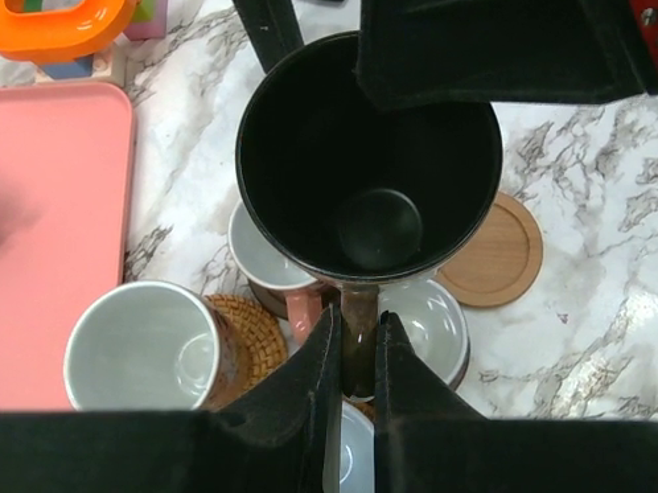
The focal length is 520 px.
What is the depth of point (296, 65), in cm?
13.7
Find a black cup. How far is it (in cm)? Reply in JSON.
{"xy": [366, 193], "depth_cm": 19.6}
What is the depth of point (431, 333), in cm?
30.0
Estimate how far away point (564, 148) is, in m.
0.402
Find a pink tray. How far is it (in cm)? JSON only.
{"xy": [46, 150], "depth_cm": 41.4}
